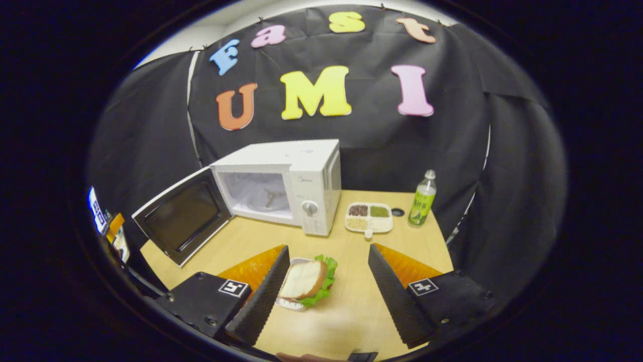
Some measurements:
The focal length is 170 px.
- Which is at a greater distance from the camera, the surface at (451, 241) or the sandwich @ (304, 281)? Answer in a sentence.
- Comparing how far the surface at (451, 241) and the sandwich @ (304, 281) are from the camera, the farther is the surface at (451, 241).
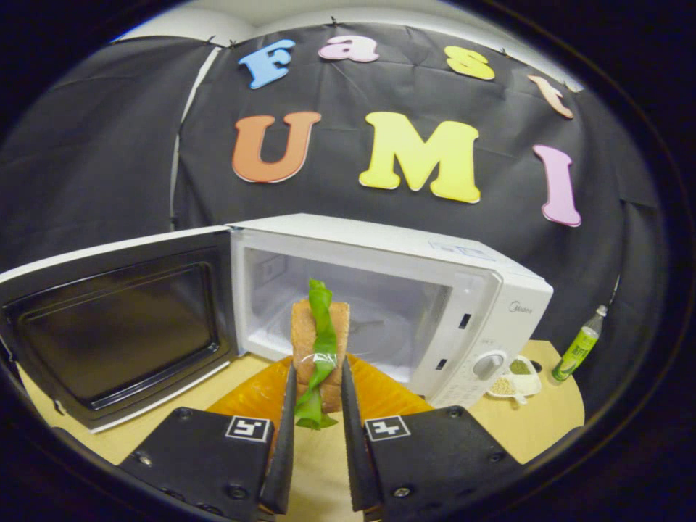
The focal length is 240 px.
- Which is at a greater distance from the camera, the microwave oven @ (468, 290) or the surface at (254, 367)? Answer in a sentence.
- Comparing how far the microwave oven @ (468, 290) and the surface at (254, 367) are from the camera, the farther is the surface at (254, 367).
